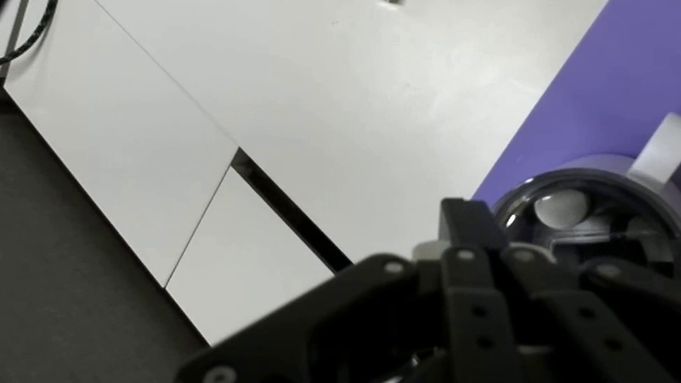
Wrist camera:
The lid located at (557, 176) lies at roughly 20.0 cm from the camera.
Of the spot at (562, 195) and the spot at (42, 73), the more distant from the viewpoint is the spot at (42, 73).
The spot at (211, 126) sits 45.6 cm from the camera.
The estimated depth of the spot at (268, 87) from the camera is 41.4 cm.
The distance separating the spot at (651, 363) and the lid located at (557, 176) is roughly 12.9 cm.
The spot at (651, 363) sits 8.1 cm from the camera.
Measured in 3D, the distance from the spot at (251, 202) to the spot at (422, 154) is 16.3 cm.
